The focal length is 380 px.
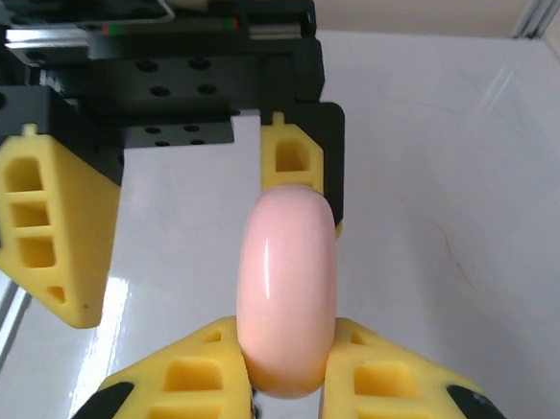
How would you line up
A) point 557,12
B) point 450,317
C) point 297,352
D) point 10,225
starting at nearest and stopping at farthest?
point 297,352, point 10,225, point 450,317, point 557,12

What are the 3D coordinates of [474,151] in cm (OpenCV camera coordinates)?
(25.5, -7.7, 48.9)

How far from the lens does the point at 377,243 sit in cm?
39.9

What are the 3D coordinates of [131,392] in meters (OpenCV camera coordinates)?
(-0.024, 0.030, 0.061)

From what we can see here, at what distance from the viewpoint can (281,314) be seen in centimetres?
6.7

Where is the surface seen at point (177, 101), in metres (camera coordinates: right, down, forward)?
(-0.037, -0.040, 0.137)

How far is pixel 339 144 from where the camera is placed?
11.6 cm

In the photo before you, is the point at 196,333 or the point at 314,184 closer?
the point at 196,333

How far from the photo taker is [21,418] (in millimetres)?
291

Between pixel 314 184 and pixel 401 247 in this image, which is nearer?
pixel 314 184

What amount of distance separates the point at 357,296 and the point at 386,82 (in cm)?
35.5

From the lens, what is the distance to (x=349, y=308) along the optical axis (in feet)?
1.16

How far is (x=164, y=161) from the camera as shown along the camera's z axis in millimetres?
453

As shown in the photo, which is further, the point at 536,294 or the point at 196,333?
the point at 536,294

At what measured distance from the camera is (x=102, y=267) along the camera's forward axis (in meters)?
0.13

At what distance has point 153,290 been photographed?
35.7cm

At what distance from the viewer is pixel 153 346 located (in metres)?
0.33

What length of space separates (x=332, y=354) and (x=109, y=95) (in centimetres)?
11.2

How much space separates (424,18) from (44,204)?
2.561 feet

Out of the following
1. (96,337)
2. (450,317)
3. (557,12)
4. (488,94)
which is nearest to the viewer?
(96,337)

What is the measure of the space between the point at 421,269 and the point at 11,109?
0.36 meters

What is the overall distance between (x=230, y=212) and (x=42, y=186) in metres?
0.30

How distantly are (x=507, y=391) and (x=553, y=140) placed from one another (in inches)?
14.33
